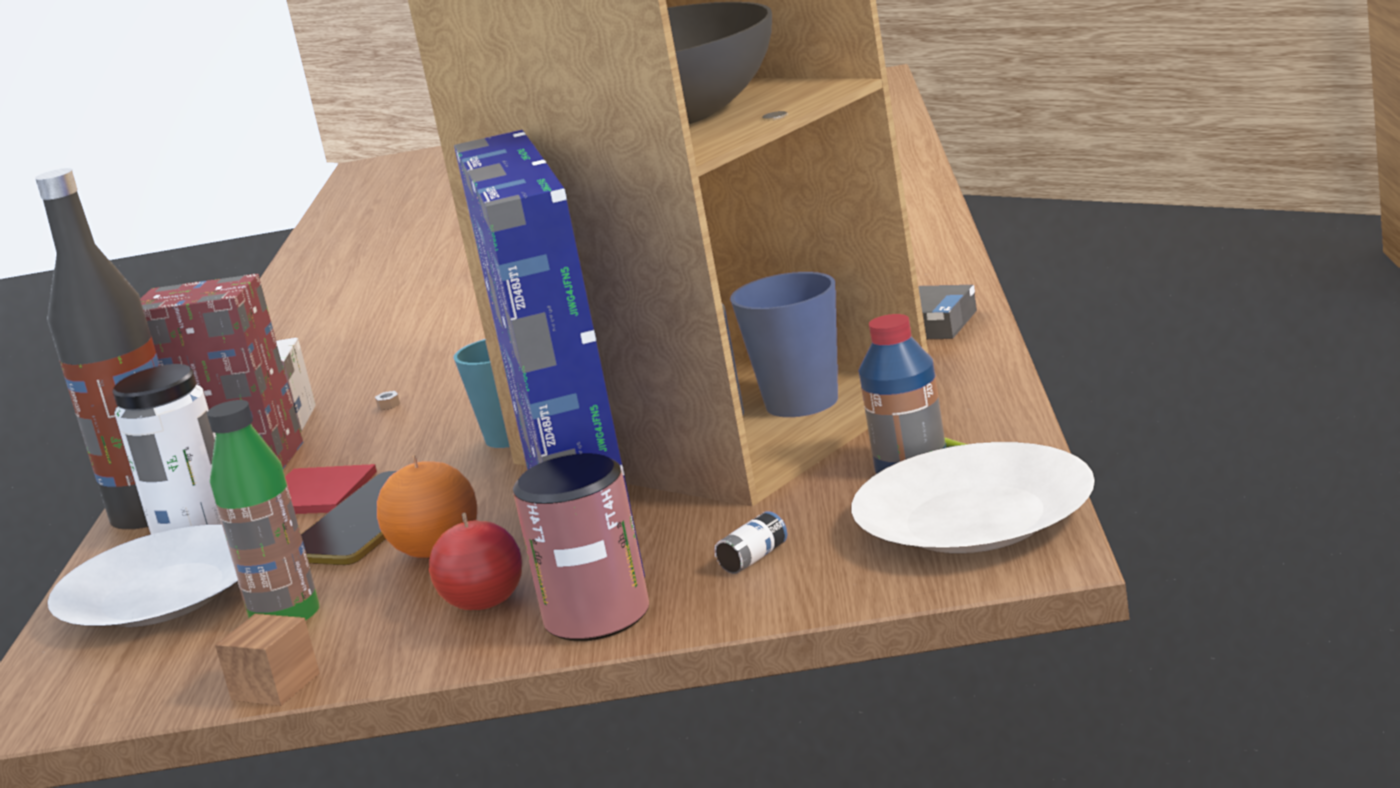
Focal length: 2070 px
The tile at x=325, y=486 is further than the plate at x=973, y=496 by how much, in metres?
0.24 m, approximately.
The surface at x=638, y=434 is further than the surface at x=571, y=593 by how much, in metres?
0.23 m, approximately.
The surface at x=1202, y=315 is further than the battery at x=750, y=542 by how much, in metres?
2.81 m, approximately.
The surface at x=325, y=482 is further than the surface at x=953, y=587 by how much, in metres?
0.37 m, approximately.
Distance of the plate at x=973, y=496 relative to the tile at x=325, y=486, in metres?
roughly 0.56 m
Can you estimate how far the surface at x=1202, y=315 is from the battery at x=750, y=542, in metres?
That's roughly 2.99 m.
